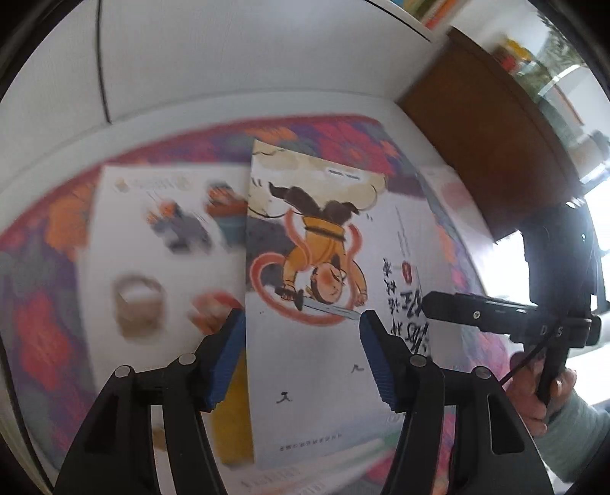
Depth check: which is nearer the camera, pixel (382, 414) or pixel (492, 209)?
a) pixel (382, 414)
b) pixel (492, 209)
a

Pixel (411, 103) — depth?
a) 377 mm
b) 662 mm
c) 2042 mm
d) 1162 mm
a

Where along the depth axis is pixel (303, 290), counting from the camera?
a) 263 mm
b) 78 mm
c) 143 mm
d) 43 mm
c

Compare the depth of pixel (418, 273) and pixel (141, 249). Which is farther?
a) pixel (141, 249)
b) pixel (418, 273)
b

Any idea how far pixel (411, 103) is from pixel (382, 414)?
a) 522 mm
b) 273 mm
a

